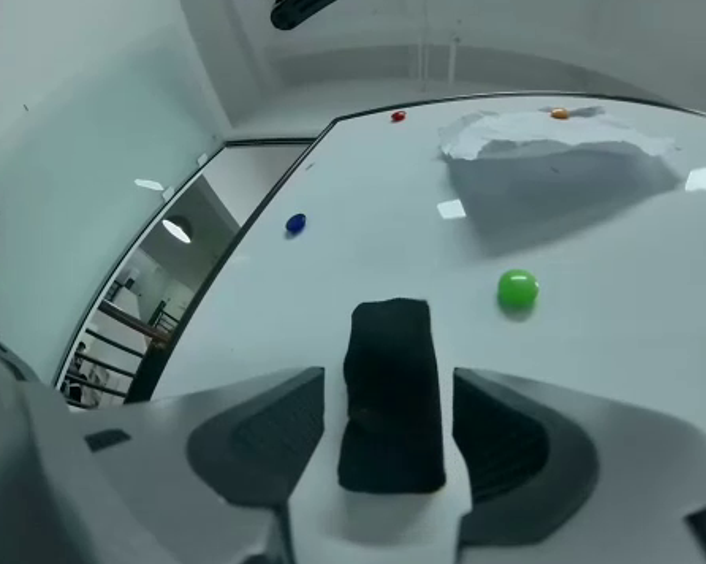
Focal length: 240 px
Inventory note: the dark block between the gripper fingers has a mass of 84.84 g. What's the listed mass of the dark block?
The dark block's listed mass is 84.84 g.

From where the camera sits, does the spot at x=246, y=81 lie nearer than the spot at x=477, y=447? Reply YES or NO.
NO

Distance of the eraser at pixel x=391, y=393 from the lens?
12.6 centimeters

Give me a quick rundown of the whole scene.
A two-fingered gripper faces a glossy white panel, with a dark block between its fingers. Small red, blue, green and orange pieces sit on the panel, and a torn-looking white sheet is near the top. A gap on the left shows part of a room with dark railings.

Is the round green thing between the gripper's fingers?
No, it's out on the white surface.

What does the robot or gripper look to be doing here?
It looks like it's handling a dark block on or near a whiteboard-like surface with colored magnets.

